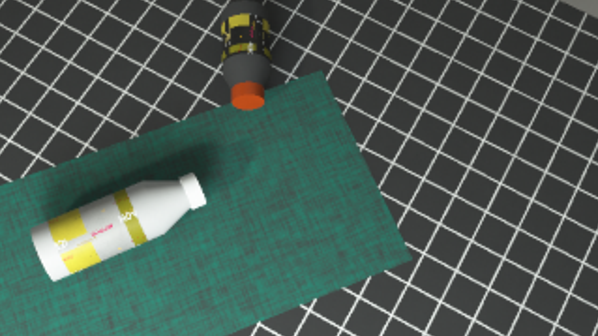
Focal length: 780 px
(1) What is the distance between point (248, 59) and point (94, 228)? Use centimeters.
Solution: 20.4
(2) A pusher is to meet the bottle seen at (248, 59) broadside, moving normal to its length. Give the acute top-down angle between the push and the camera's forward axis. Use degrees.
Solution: 87
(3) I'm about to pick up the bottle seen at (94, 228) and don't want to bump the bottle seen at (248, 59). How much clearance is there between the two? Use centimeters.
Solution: 7.8
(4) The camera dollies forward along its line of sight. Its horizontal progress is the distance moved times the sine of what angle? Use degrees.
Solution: 22
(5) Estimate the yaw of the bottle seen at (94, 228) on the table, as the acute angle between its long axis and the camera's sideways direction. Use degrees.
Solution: 26
